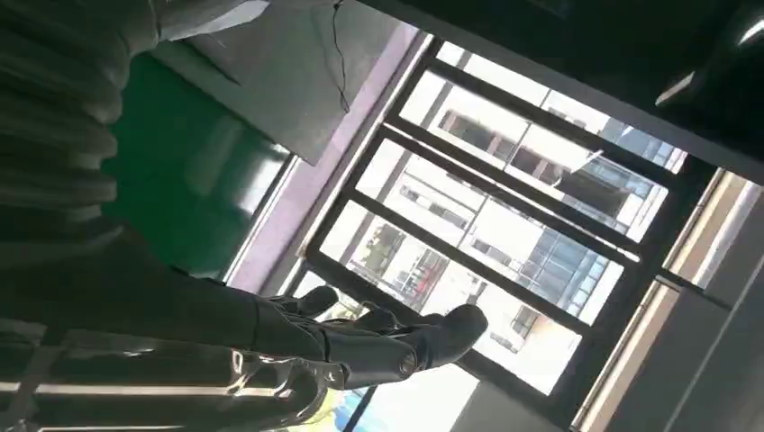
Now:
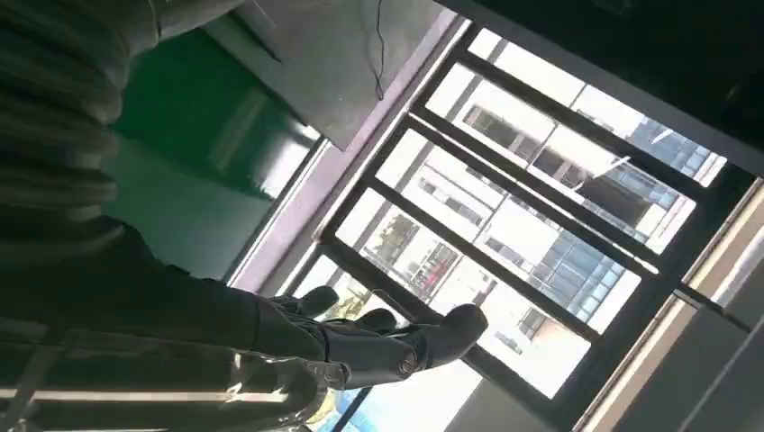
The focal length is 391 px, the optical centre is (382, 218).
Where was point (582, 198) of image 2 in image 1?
[562, 194]
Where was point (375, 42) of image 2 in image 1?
[334, 56]
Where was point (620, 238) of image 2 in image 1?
[601, 230]
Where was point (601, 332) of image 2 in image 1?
[591, 324]
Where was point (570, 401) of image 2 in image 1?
[567, 396]
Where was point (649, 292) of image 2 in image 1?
[632, 281]
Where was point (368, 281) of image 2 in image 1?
[358, 294]
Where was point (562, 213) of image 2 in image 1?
[543, 211]
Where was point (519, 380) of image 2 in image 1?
[515, 379]
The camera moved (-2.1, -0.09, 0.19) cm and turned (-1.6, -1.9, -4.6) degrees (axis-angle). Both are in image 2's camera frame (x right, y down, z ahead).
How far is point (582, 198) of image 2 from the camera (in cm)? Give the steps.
Match in image 1: (562, 194)
Lens distortion: small
Corrected for the turn = (562, 194) rotated by (1.6, 1.9, 4.6) degrees = (580, 198)
Disparity in x = 580 − 582 = -2 px, too small to triangulate
Depth ≈ 227.2 cm
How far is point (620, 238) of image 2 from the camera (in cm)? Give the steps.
Match in image 1: (601, 230)
Lens distortion: small
Corrected for the turn = (601, 230) rotated by (1.6, 1.9, 4.6) degrees = (617, 238)
Disparity in x = 617 − 620 = -3 px, too small to triangulate
Depth ≈ 217.4 cm
